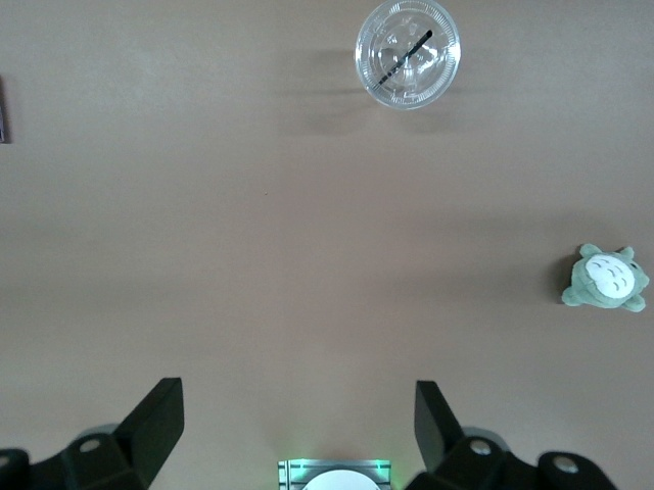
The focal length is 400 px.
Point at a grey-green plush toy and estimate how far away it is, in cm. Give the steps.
Position in the image: (607, 278)
Edge pixels: (604, 307), (609, 253)
Apparent size = √((609 - 604)² + (307 - 253)²) = 54 px
Physical size ≈ 7.5 cm
Distance = focal length · physical size / apparent size = 400 · 7.5 / 54 = 55.6 cm
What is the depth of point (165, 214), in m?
0.55
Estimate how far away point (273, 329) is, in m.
0.60
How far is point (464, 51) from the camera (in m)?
0.49
